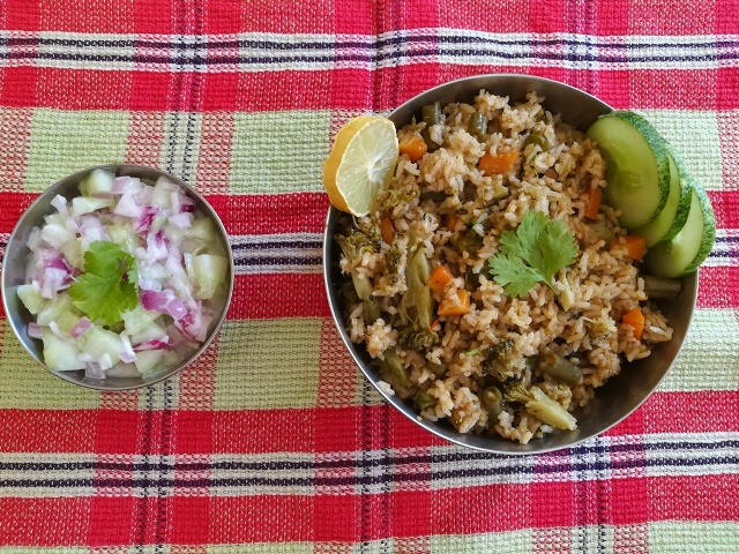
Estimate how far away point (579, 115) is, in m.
0.271
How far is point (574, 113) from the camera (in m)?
0.271
